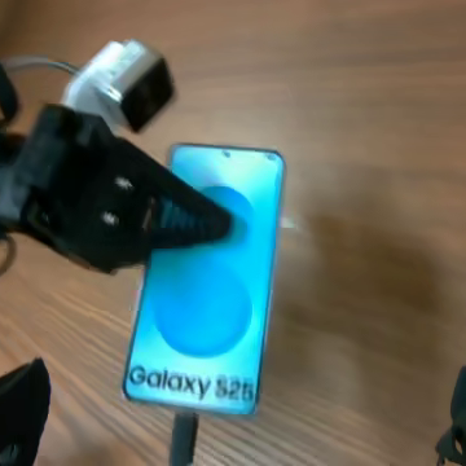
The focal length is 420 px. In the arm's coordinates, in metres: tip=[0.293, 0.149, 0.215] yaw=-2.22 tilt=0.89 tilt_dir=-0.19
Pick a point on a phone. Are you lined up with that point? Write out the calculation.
Phone: at (209, 304)
Going straight down, the gripper lands at: (413, 382)
Offset right in the picture ≈ -0.076 m
Offset up in the picture ≈ 0.038 m
Picture right, in the arm's axes = (cos(yaw), sin(yaw)) = (cos(-2.22), sin(-2.22)) = (-0.605, -0.797)
Picture up, in the arm's axes = (-sin(yaw), cos(yaw)) = (0.797, -0.605)
Move = offset right · picture right + offset up · picture up = -0.076 · (-0.605, -0.797) + 0.038 · (0.797, -0.605) = (0.076, 0.038) m
Target = tip + move = (0.293, 0.149) + (0.076, 0.038) = (0.369, 0.187) m
Distance to move = √(0.076² + 0.038²) = 0.085 m
Lined up (within 0.02 m)? 0.085 ≥ 0.02, so no
